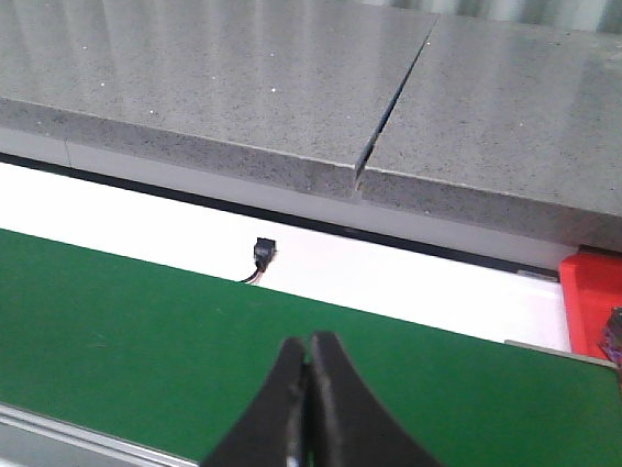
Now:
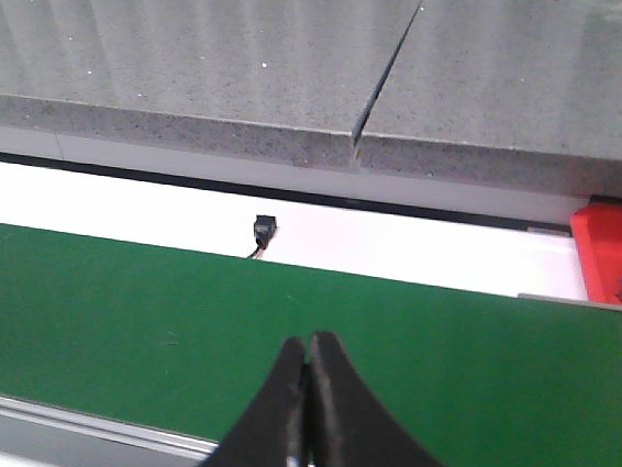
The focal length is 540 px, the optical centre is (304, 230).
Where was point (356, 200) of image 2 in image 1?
[354, 229]
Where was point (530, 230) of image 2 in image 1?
[519, 272]
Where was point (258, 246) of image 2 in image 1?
[257, 269]
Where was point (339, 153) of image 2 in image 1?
[341, 184]
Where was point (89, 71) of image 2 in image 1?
[102, 83]
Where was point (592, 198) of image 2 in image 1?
[581, 247]
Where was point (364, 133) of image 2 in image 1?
[367, 167]
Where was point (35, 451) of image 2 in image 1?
[30, 461]
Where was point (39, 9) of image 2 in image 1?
[54, 13]
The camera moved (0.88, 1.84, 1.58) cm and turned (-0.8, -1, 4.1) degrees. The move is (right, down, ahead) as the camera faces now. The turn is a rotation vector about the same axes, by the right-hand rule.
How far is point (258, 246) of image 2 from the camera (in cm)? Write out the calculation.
In image 1: (257, 269)
Lens distortion: small
With the camera's turn undone = (257, 269) rotated by (0.8, 1, -4.1) degrees = (269, 264)
Parallax in y = 264 - 246 = 18 px
Pixels from centre = 264 - 230 = 34 px
Depth = (focal length · move down - pixels from centre · move ahead) / parallax = (540 · 1.84 - 34 · 1.58) / 18 = (993.6 - 53.72) / 18 = 939.88 / 18 = 52.2 cm
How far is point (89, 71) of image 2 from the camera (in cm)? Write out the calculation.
In image 1: (102, 83)
Lens distortion: small
With the camera's turn undone = (102, 83) rotated by (0.8, 1, -4.1) degrees = (102, 90)
Parallax in y = 90 - 71 = 19 px
Pixels from centre = 90 - 230 = -140 px
Depth = (focal length · move down - pixels from centre · move ahead) / parallax = (540 · 1.84 - (-140) · 1.58) / 19 = (993.6 - (-221.2)) / 19 = 1214.8 / 19 = 63.9 cm
